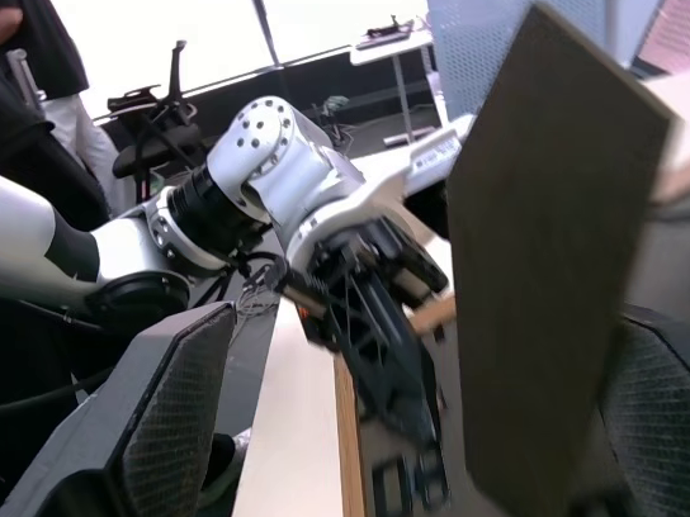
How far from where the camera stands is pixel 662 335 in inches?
2.93

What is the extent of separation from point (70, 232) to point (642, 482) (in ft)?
1.122

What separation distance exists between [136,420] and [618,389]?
0.076m

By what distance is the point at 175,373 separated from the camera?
0.072m

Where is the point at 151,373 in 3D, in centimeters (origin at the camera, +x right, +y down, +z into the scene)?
(-2.7, 1.6, 7.1)

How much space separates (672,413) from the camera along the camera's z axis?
71 mm

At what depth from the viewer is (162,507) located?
0.222 ft

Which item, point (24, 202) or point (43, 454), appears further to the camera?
point (24, 202)

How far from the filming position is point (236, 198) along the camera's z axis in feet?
1.059

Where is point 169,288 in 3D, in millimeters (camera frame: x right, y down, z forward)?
(-123, 21, 352)

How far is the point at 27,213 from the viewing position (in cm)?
29.8

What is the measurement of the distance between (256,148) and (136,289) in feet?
0.419

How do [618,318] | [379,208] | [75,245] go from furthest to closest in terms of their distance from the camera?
1. [75,245]
2. [379,208]
3. [618,318]

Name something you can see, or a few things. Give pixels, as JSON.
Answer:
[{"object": "stand", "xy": [551, 255]}]

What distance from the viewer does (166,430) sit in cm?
6.7

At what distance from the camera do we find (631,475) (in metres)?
0.081

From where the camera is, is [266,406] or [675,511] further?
[266,406]

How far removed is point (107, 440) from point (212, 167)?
0.282m
